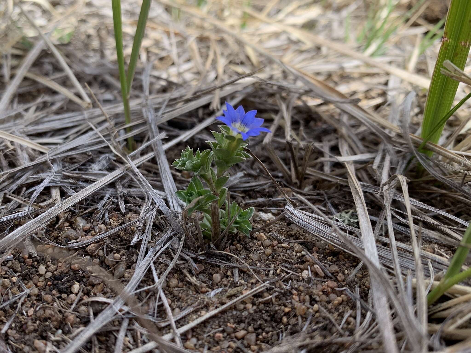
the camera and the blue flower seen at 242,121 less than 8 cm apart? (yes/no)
no
